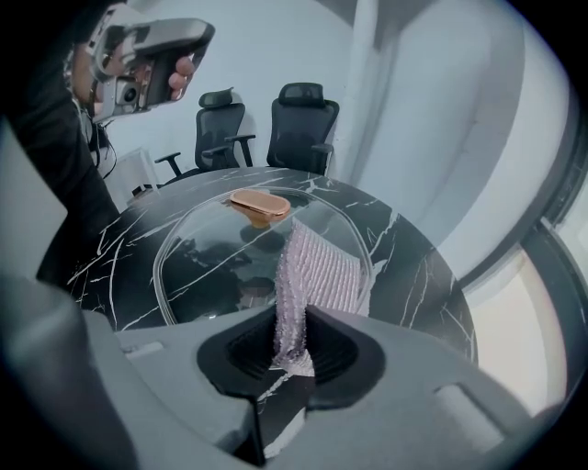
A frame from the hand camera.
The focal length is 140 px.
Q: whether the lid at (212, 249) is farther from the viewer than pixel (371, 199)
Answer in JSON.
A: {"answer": false}
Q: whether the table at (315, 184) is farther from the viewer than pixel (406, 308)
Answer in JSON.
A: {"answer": true}
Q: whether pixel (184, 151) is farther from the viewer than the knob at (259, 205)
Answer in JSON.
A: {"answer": true}
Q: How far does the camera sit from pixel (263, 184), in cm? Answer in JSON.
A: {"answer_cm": 33.2}
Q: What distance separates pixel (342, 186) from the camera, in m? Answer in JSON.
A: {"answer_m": 0.372}
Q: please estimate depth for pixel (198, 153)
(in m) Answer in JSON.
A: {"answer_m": 1.043}
